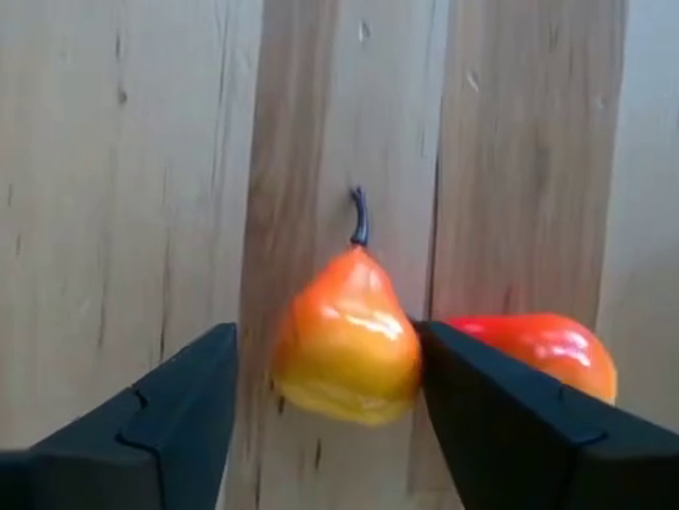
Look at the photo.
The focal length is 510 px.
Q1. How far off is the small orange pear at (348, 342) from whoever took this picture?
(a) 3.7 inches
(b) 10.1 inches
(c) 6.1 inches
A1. a

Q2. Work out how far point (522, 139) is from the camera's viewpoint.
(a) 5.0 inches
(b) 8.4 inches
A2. a

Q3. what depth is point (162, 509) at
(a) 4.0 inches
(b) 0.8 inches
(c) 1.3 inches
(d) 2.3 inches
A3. d

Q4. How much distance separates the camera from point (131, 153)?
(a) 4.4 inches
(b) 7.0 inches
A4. a

